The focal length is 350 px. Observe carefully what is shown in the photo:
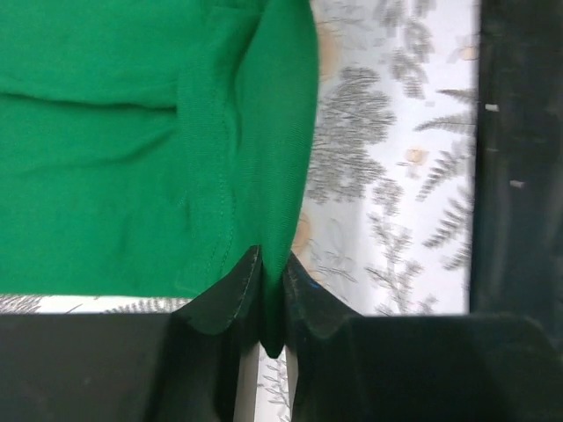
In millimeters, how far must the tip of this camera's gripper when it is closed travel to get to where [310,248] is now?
63

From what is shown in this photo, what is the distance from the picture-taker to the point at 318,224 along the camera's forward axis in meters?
0.208

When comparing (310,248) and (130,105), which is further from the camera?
(310,248)

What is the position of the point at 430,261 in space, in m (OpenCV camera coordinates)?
(0.097, 0.030, 0.214)

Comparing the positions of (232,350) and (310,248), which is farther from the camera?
(310,248)

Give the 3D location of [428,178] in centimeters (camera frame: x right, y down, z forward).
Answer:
(9.5, -2.2, 21.3)

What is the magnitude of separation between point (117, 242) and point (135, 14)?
12.3 cm

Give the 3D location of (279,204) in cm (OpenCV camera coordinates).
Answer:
(0.2, -0.4, 13.7)

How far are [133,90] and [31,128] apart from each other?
6.0 centimetres

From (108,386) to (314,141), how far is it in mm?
190

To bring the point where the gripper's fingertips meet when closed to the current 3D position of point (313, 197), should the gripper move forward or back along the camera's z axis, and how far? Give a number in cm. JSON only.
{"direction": "forward", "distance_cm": 5.8}

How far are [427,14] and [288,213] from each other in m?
0.168

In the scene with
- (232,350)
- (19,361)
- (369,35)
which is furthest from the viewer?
(369,35)

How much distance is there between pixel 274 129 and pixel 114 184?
99 millimetres

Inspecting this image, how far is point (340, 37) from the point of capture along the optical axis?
0.206 metres

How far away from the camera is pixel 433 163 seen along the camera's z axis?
212 mm

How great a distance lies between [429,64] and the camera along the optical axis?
21.0 cm

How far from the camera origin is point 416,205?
21.3cm

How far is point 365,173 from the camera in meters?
0.209

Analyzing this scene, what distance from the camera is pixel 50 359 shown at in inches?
1.23

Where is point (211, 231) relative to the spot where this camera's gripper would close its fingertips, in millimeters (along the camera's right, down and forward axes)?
(-32, -9, 33)

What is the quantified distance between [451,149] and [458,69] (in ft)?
0.163

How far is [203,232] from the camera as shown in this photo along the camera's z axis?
184 millimetres

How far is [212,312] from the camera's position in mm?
79

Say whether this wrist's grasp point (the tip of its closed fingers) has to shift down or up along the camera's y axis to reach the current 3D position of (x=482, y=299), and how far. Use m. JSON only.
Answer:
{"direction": "down", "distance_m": 0.036}

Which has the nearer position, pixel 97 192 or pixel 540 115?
pixel 97 192

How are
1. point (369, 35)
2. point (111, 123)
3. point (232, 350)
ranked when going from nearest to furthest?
point (232, 350) < point (111, 123) < point (369, 35)
